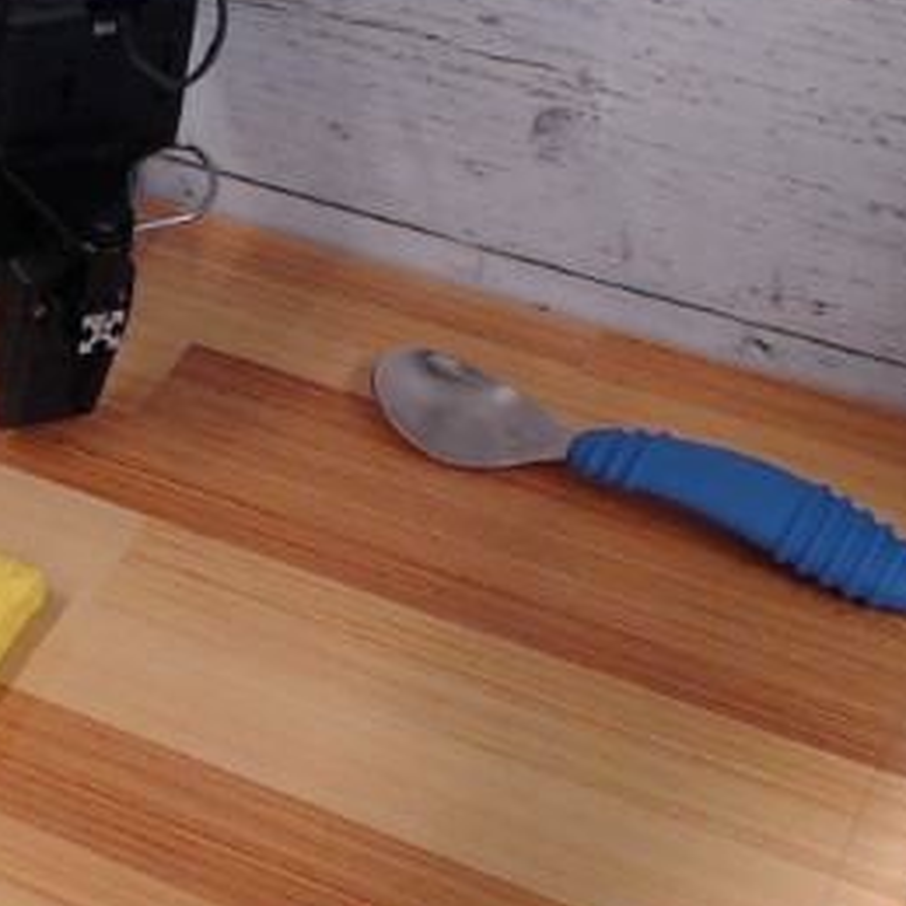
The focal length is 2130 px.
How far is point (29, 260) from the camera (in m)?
0.469
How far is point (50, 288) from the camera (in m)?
0.467
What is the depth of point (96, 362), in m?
0.497
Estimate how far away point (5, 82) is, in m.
0.460
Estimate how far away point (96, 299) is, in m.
0.466
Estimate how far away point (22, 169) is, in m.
0.469
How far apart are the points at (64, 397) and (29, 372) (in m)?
0.023
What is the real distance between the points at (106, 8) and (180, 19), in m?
0.019
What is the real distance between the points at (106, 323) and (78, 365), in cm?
3.1
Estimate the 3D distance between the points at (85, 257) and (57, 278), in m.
0.009
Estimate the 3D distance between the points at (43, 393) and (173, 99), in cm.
7.4
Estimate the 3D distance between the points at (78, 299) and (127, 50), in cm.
5.6
